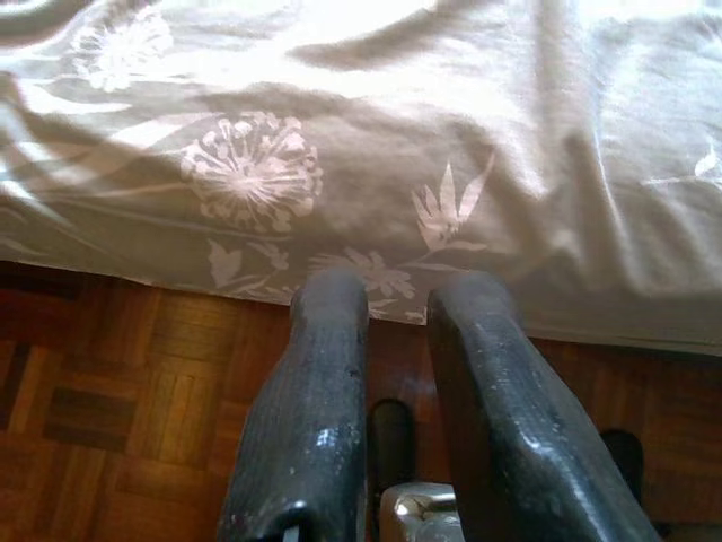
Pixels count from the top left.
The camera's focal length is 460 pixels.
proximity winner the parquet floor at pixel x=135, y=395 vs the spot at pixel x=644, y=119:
The spot at pixel x=644, y=119.
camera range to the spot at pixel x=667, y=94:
11 in.
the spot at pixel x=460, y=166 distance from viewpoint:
11 in.
